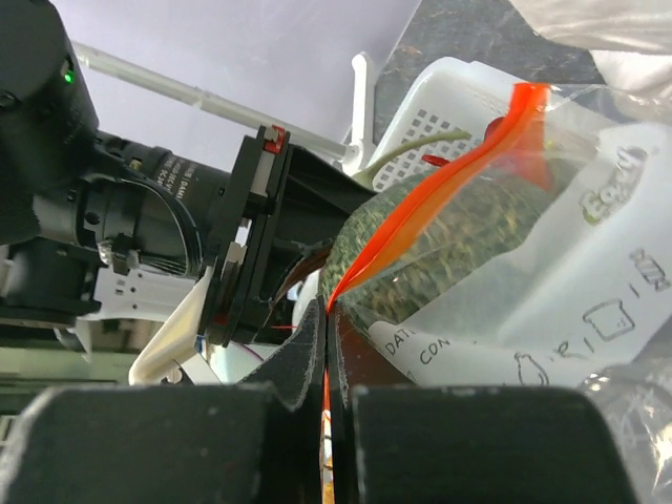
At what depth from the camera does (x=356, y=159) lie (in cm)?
60.2

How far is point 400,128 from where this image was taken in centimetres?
40.2

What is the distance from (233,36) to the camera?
62.4 centimetres

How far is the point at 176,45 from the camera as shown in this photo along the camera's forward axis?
2.007 feet

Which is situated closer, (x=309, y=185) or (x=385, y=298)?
(x=385, y=298)

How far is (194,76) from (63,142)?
1.849 feet

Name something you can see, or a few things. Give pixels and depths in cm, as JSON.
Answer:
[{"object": "zipper", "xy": [441, 194], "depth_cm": 15.2}]

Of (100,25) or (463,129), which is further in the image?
(100,25)

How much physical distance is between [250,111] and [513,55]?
314mm

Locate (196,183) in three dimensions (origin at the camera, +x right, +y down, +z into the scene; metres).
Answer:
(-0.064, -0.032, 0.190)

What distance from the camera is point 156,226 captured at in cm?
18.3

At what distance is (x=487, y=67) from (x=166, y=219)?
0.862ft

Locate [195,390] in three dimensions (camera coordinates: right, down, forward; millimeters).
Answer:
(-12, 11, 34)

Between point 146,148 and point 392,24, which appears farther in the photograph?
point 392,24

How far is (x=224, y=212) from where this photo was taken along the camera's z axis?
0.18 meters

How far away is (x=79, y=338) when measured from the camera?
0.80 meters

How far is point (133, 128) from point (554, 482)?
77.1 centimetres

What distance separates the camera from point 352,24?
658 millimetres
